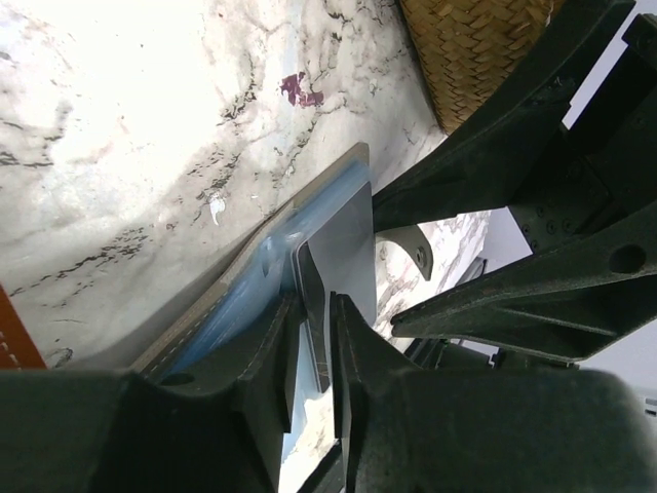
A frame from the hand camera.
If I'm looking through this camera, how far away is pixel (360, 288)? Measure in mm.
Measured from the camera, pixel (360, 288) is 185 millimeters away.
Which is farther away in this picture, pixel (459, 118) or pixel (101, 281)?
Between pixel (459, 118) and pixel (101, 281), the more distant from the lens is pixel (459, 118).
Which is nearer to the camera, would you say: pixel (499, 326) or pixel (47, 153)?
Of pixel (47, 153) and pixel (499, 326), the one nearer the lens is pixel (47, 153).
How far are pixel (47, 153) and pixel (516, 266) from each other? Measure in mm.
From pixel (47, 153) to pixel (516, 266) it is 133 millimeters.
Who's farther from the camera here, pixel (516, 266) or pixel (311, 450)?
Comparing how far pixel (516, 266) and pixel (311, 450) are from the camera, the farther is pixel (311, 450).
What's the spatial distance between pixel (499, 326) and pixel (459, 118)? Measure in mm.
Between pixel (499, 326) and pixel (459, 118), the distance is 144 millimeters.
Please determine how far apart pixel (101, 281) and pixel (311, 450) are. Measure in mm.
The direct distance between pixel (101, 281) and pixel (311, 450) works out to 180 millimeters.
